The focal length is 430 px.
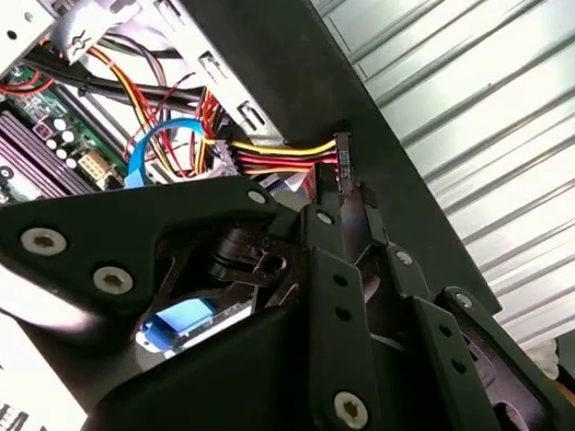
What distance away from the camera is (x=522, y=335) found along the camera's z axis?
0.45 metres

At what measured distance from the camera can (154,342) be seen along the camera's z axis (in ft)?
0.79

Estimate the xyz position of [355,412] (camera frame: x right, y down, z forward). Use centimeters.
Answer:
(1.0, 3.0, 6.4)

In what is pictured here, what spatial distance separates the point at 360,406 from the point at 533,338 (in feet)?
1.56

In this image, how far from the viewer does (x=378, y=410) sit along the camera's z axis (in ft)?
0.21

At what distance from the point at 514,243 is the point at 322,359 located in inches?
15.29

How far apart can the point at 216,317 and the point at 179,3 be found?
16.1 centimetres

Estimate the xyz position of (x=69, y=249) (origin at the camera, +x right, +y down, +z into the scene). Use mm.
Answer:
(-36, 6, 72)

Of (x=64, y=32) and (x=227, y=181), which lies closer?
(x=227, y=181)

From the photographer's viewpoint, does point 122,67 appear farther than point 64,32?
Yes

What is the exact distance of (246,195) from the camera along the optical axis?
115 mm

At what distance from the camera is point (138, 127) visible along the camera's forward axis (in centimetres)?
34.3

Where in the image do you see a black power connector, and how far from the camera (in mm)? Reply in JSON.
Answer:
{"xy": [342, 149], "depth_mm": 160}

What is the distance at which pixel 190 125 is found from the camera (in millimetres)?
219

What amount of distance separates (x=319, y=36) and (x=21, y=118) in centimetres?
27.3

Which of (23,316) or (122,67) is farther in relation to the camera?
(122,67)

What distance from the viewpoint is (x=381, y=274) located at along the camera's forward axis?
0.12 m

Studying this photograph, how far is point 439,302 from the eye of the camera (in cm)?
12.0
